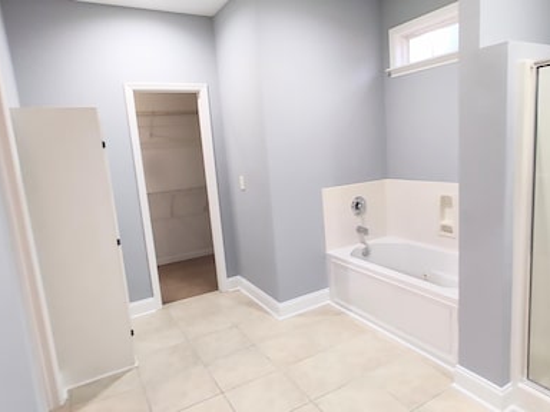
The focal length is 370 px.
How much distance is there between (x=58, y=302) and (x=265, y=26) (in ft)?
7.85

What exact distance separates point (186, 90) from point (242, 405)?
2.69 m

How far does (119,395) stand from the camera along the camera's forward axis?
2.37m

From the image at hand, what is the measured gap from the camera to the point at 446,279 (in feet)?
9.84

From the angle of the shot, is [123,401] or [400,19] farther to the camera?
[400,19]

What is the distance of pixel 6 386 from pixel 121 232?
1902mm

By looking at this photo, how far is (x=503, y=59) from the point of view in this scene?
1.64 m

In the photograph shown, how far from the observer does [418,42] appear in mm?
3103

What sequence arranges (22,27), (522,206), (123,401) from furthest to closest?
(22,27) > (123,401) > (522,206)

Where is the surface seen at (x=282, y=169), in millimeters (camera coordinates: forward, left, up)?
(3042, -79, 300)

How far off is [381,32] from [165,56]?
6.43 feet

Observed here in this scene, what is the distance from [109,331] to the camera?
8.41 feet

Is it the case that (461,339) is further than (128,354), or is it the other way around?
(128,354)

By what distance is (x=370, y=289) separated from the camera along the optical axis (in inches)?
113

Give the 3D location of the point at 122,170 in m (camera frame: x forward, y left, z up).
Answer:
(3.38, 1.32, 0.31)

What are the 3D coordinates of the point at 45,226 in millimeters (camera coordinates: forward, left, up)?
(2351, 1367, -125)

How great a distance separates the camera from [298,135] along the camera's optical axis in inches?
121

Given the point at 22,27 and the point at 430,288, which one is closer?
the point at 430,288

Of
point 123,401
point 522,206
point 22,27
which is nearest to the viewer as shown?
point 522,206

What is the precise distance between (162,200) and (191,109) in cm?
127

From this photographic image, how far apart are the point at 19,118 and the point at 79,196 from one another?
54cm

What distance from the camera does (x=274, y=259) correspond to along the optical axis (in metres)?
3.15

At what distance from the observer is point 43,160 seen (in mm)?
2325
